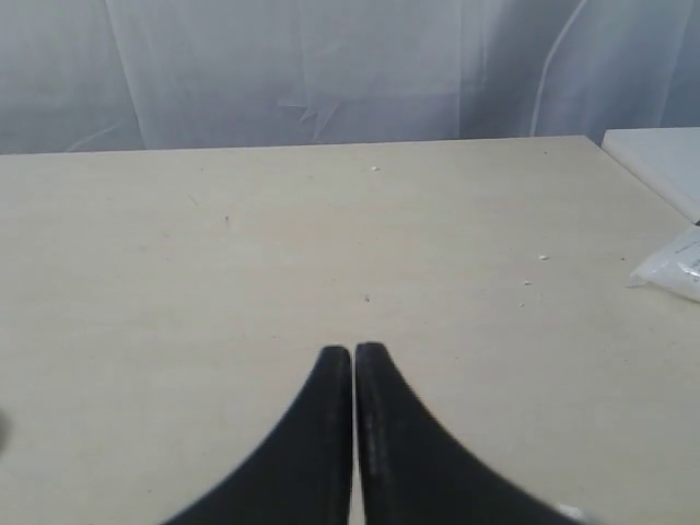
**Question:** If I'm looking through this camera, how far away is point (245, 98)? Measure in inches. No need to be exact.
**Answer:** Roughly 31in from the viewpoint.

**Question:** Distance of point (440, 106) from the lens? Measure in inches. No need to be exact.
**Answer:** I'd say 31in.

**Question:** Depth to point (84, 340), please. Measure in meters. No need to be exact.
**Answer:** I'd say 0.38m.

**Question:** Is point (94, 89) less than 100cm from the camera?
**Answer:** Yes

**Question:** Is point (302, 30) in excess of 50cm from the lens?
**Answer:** Yes

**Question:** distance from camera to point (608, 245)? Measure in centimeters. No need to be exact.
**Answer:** Its depth is about 48cm.

